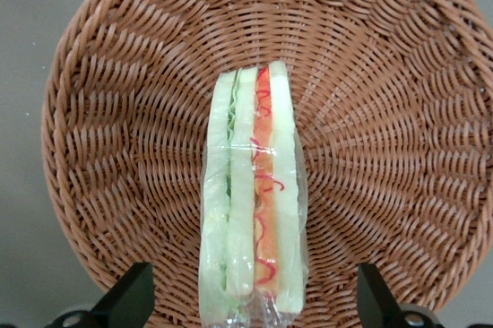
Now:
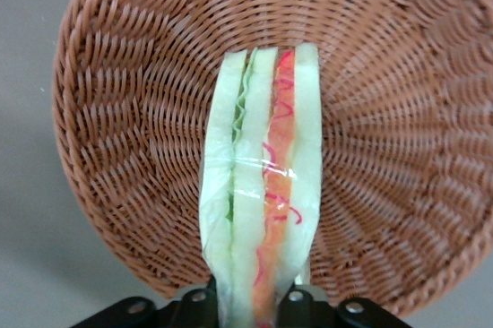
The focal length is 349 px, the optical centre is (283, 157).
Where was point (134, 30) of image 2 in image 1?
[128, 55]
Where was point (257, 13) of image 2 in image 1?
[250, 41]
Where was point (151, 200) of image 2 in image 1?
[137, 225]
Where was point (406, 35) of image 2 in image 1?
[389, 63]
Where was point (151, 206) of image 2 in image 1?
[137, 232]
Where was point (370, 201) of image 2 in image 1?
[360, 222]
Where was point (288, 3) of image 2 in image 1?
[279, 32]
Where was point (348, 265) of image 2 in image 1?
[339, 289]
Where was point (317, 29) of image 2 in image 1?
[307, 56]
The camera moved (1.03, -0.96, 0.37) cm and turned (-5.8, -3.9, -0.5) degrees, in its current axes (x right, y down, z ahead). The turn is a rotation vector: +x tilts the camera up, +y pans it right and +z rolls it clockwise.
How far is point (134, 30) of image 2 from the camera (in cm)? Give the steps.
Same point in image 1: (128, 55)
Lens distortion: small
Without the rotation = (128, 55) rotated by (5.8, 3.9, 0.5) degrees = (152, 18)
Shift in x = 152 - 134 = 18 px
Pixels from centre = 152 - 283 = -131 px
Depth = (focal length · move right - pixels from centre · move ahead) / shift = (349 · 1.03 - (-131) · 0.37) / 18 = (359.47 - (-48.47)) / 18 = 407.94 / 18 = 22.7 cm
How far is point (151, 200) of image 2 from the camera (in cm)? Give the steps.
Same point in image 1: (137, 225)
Lens distortion: small
Without the rotation = (137, 225) rotated by (5.8, 3.9, 0.5) degrees = (166, 187)
Shift in x = 166 - 151 = 15 px
Pixels from centre = 166 - 283 = -117 px
Depth = (focal length · move right - pixels from centre · move ahead) / shift = (349 · 1.03 - (-117) · 0.37) / 15 = (359.47 - (-43.29)) / 15 = 402.76 / 15 = 26.9 cm
